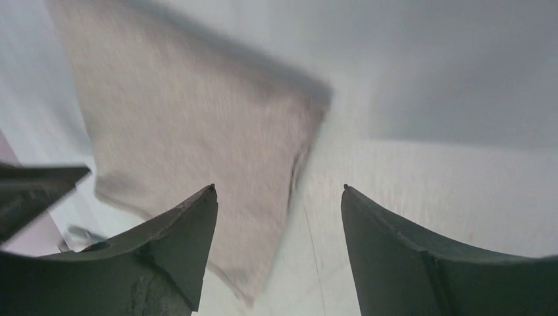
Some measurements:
Left/right offset of the cloth seen at <198, 121> with respect to the end effector in centimeters?

Left by 6.7 centimeters.

What distance separates the cloth seen at <198, 121> from the camera in centimeters?

23.4 centimeters.

